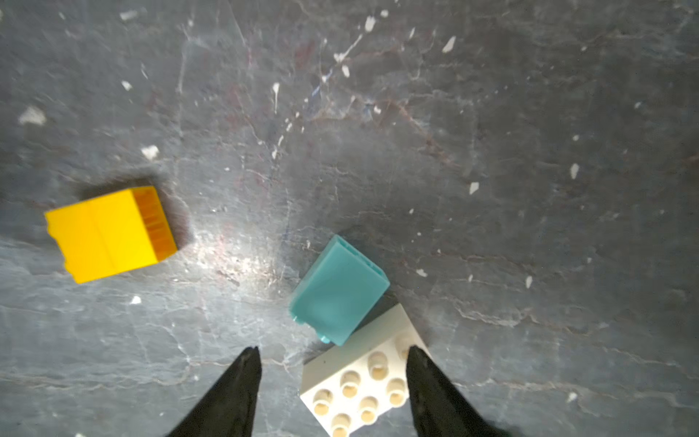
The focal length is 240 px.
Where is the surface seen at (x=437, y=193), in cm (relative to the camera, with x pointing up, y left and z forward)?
(1.2, -5.0, 12.2)

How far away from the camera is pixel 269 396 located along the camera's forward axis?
14.0cm

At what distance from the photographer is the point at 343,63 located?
0.11 m

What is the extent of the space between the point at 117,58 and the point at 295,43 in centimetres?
7.7

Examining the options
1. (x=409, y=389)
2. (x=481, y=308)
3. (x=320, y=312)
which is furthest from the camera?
(x=481, y=308)

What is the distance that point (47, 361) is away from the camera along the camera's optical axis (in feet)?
0.43

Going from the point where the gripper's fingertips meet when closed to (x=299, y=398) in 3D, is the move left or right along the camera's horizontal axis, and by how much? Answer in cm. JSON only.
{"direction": "left", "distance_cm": 2.2}

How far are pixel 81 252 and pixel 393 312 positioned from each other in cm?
14.6

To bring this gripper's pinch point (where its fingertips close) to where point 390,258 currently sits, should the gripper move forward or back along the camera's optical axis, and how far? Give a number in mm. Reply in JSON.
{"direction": "forward", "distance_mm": 32}

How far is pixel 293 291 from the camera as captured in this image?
0.13m

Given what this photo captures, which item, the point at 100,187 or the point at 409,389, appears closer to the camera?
the point at 409,389

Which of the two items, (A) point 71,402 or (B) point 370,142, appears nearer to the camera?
(B) point 370,142

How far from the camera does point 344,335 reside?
0.382ft

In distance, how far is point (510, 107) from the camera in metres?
0.12

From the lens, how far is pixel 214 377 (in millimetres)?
137

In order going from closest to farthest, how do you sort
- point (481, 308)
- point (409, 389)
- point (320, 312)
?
point (409, 389) < point (320, 312) < point (481, 308)

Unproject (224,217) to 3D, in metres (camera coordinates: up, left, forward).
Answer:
(0.000, 0.055, 0.120)

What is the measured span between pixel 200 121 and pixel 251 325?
0.322ft

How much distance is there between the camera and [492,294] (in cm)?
13.3

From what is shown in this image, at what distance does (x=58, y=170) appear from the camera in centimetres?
11.4

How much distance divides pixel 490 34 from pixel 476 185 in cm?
6.2

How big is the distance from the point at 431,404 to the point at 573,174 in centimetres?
12.7

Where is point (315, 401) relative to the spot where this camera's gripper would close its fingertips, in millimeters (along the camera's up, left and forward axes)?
(-31, 10, 22)

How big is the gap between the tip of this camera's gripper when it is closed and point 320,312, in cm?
2.3

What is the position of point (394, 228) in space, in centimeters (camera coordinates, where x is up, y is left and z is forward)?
(-0.5, -3.0, 12.4)

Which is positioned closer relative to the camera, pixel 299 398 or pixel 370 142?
pixel 370 142

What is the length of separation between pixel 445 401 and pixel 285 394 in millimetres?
105
